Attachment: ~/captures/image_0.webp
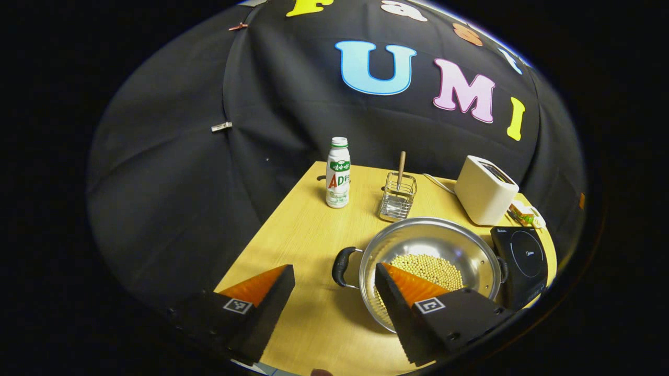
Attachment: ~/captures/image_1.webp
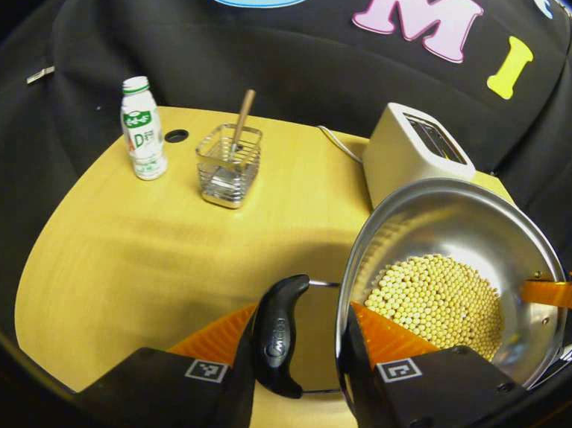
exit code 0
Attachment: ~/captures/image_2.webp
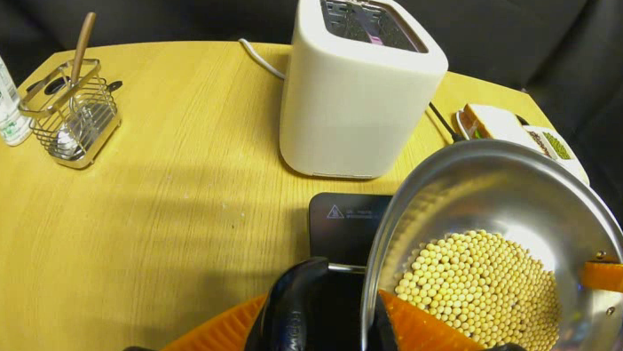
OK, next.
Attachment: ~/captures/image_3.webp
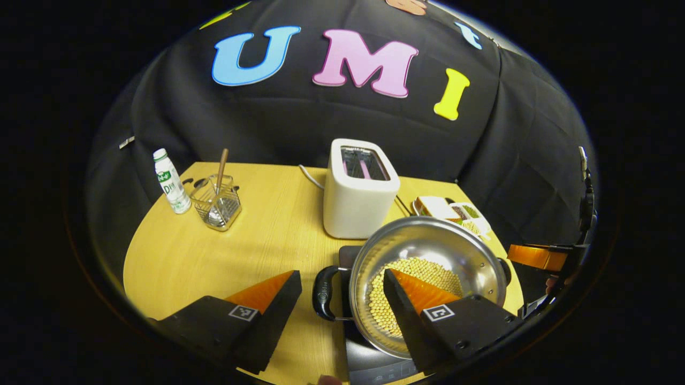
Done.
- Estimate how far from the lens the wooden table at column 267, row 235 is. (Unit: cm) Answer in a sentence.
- The photo places the wooden table at column 267, row 235 at a depth of 34.6 cm.
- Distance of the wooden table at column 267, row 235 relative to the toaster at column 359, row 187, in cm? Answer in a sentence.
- The real-world distance between the toaster at column 359, row 187 and the wooden table at column 267, row 235 is approximately 23.4 cm.
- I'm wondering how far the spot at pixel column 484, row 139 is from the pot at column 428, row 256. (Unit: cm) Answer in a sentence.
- The actual distance between the pot at column 428, row 256 and the spot at pixel column 484, row 139 is close to 91.8 cm.
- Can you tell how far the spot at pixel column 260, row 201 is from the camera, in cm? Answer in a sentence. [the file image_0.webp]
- The spot at pixel column 260, row 201 is at a depth of 80.5 cm.
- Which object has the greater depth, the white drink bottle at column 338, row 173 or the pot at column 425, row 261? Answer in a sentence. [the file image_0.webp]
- Measured from the camera, the farther of the white drink bottle at column 338, row 173 and the pot at column 425, row 261 is the white drink bottle.
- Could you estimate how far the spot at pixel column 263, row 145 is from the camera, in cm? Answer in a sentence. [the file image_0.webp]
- The spot at pixel column 263, row 145 is at a depth of 69.9 cm.
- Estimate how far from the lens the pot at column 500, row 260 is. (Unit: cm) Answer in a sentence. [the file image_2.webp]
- The pot at column 500, row 260 has a depth from the camera of 19.6 cm.
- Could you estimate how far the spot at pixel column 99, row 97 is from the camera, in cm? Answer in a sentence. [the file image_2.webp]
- In camera coordinates, the spot at pixel column 99, row 97 has a depth of 25.8 cm.
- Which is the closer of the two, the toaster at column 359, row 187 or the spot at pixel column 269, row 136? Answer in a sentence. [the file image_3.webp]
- Measured from the camera, the closer of the toaster at column 359, row 187 and the spot at pixel column 269, row 136 is the toaster at column 359, row 187.
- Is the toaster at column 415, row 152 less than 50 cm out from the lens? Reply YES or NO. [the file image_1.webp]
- YES
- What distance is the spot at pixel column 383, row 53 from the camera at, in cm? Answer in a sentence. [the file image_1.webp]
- The camera is separated from the spot at pixel column 383, row 53 by 47.5 cm.
